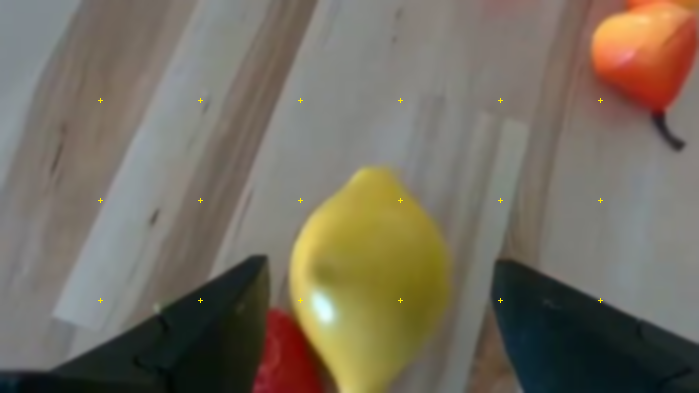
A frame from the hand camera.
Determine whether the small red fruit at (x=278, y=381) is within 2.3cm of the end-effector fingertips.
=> No.
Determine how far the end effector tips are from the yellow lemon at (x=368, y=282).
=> 0.3cm.
